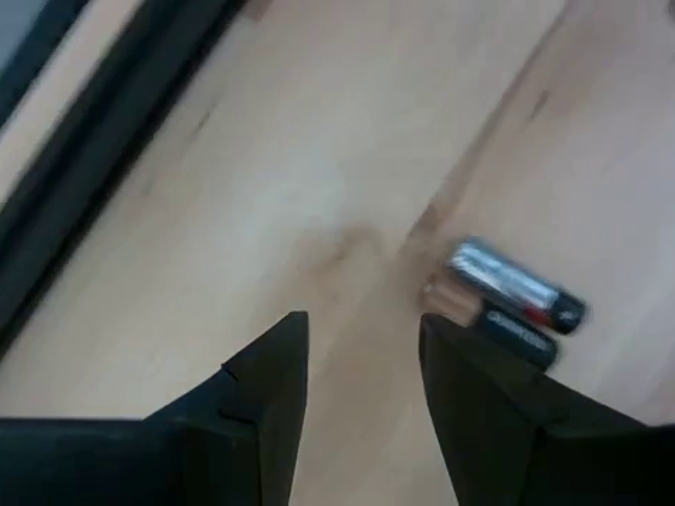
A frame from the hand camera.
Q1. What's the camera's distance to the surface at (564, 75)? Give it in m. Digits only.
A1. 0.165

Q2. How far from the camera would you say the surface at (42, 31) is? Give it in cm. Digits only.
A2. 16.2

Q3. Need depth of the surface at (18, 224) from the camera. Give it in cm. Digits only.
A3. 14.5

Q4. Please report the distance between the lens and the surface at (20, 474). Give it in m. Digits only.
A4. 0.034

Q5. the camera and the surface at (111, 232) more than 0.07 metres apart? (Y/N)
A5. Y.

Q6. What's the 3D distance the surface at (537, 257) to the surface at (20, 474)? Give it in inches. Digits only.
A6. 6.4

